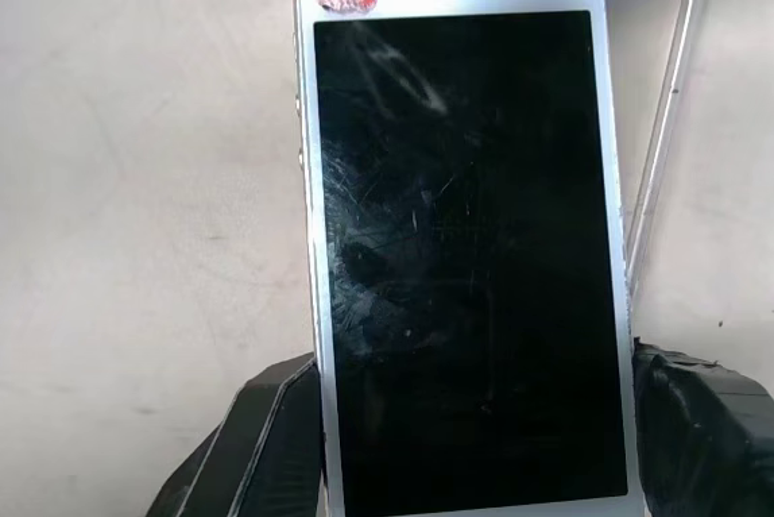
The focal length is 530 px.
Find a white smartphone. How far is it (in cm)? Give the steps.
Location: (465, 228)
Edge pixels: (315, 305), (624, 284)
Size in the image = √((624 − 315)² + (305 − 284)²) = 310 px
True size ≈ 5.2 cm
Depth = focal length × true size / size in the image = 530 × 5.2 / 310 = 8.9 cm
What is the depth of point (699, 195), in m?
0.112
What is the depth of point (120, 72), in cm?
10.5
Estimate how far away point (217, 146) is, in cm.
10.6
